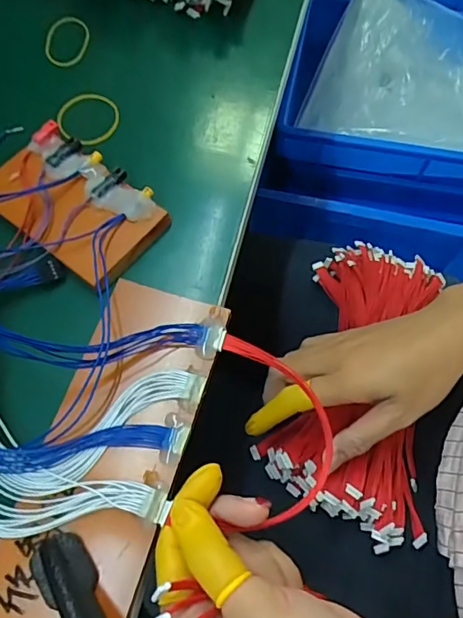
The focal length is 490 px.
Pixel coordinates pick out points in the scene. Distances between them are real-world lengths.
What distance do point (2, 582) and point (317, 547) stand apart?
0.215 metres

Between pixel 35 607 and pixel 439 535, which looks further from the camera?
pixel 439 535

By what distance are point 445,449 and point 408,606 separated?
0.373 feet

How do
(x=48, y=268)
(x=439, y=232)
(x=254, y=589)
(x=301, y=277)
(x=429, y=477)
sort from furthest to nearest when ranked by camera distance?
(x=439, y=232)
(x=301, y=277)
(x=429, y=477)
(x=48, y=268)
(x=254, y=589)

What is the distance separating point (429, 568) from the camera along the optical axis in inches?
13.46

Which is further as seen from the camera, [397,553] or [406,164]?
[406,164]

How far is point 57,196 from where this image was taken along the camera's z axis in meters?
0.332

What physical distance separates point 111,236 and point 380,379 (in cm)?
20.6

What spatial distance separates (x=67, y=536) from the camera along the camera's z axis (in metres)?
0.242

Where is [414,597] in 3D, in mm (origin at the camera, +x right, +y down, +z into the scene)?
(126, 198, 336)

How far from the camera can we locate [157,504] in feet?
0.805

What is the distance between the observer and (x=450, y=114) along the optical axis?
75.2 cm

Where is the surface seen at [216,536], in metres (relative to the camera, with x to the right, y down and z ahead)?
(-0.007, 0.107, 0.230)

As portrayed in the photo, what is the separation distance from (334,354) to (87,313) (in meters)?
0.180

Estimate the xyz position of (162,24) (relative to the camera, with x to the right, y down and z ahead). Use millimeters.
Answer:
(-60, -246, 427)

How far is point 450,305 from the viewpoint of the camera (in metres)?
0.353

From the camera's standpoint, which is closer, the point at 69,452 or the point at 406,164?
the point at 69,452

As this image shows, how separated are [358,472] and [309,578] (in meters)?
0.081

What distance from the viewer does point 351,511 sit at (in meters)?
0.355

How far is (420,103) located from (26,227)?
25.53 inches

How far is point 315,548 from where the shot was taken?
35.6 centimetres

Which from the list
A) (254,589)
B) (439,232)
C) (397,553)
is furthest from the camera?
(439,232)

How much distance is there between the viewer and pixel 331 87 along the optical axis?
0.718 m
